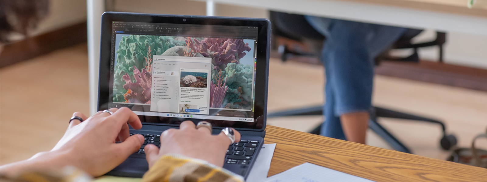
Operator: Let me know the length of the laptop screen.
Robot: Approximately 21.6 cm
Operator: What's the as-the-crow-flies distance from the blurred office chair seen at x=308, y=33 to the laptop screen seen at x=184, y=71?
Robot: Approximately 80.3 cm
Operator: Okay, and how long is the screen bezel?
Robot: Approximately 25.7 cm
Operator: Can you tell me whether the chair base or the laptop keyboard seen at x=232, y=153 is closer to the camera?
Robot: The laptop keyboard
